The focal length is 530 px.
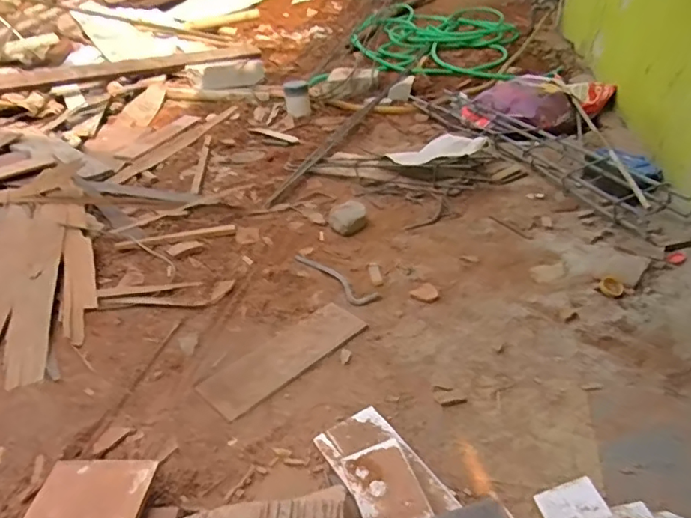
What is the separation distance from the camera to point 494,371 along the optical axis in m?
0.846

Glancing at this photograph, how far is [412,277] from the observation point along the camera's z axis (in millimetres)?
1079

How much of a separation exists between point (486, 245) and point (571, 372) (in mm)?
387

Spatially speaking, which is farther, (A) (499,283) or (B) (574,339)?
(A) (499,283)

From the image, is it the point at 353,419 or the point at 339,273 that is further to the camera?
the point at 339,273

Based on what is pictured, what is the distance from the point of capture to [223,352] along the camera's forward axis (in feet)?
2.961

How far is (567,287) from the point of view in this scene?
3.316ft

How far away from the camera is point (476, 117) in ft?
5.872

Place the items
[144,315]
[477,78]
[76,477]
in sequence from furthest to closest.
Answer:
[477,78] → [144,315] → [76,477]

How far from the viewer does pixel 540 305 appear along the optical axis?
971 mm

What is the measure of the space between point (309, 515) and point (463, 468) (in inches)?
9.57

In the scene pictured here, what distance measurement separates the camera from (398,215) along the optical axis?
4.327 ft

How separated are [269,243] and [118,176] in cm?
63.6

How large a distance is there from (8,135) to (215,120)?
696 millimetres

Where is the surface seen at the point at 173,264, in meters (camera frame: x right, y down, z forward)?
(-0.366, 0.012, 1.137)

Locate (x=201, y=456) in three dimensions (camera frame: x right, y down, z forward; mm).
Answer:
(-198, 273, 739)

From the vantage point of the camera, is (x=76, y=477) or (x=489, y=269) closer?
(x=76, y=477)

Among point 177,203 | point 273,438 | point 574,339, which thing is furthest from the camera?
point 177,203

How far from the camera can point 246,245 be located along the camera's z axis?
3.918ft

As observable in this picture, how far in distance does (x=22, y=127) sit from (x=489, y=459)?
5.540ft

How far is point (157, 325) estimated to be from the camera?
0.974 meters

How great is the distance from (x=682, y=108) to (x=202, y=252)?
1.160m

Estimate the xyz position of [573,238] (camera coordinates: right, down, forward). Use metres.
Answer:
(0.493, -0.045, 1.155)
